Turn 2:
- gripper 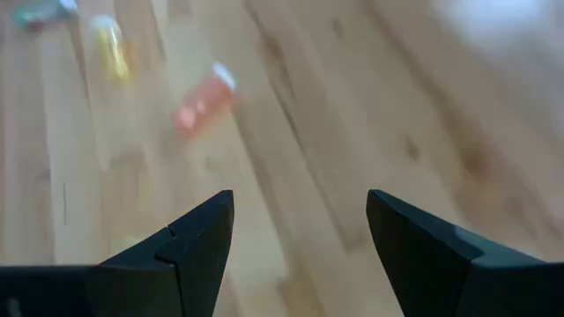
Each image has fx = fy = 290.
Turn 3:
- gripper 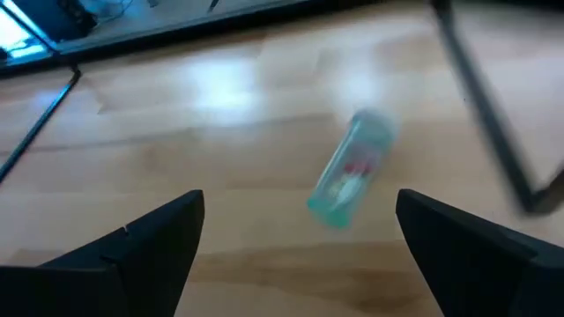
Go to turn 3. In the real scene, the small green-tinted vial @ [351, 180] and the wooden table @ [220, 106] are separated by 12.9 centimeters, point to point.
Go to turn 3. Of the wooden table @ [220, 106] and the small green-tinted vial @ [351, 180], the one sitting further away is the wooden table.
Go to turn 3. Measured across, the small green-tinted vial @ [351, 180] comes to 2.6 centimeters.
